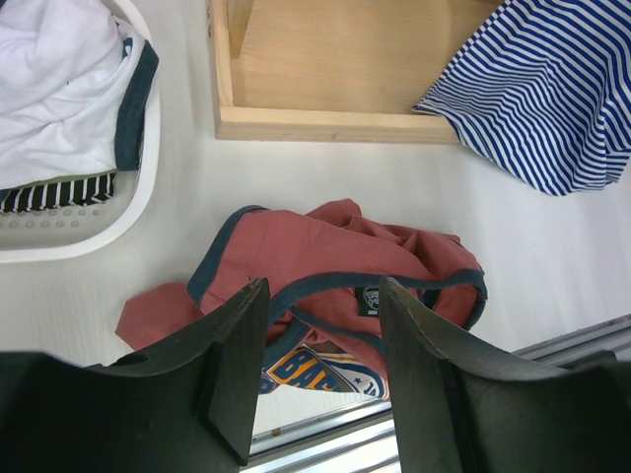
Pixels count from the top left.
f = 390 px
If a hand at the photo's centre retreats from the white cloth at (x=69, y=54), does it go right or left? right
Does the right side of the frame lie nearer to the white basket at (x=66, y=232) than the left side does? no
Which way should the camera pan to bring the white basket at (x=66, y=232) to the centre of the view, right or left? left
